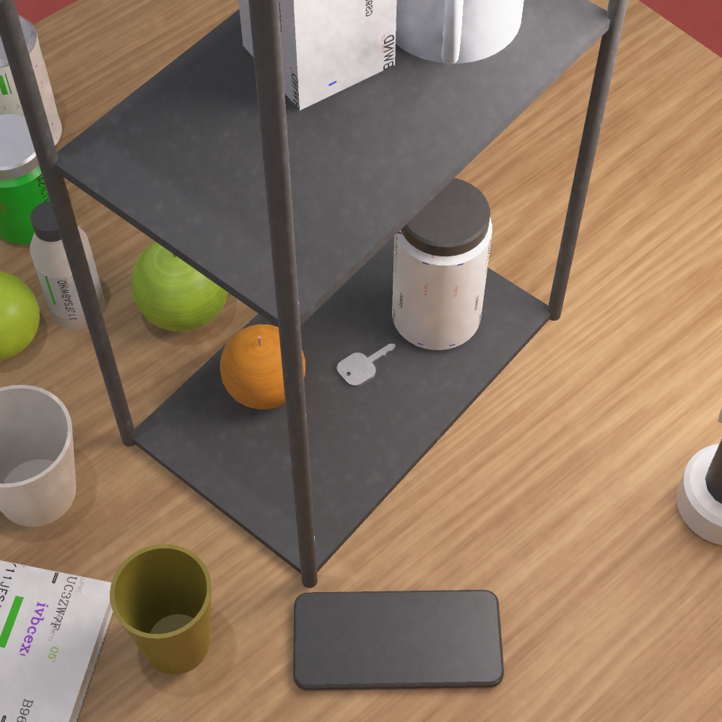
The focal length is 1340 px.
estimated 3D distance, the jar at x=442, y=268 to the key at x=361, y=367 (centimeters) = 12.6
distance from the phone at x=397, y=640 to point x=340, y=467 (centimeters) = 14.5
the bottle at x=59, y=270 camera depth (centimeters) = 103.5
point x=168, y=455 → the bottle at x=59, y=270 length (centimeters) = 16.7
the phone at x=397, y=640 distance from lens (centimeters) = 94.5
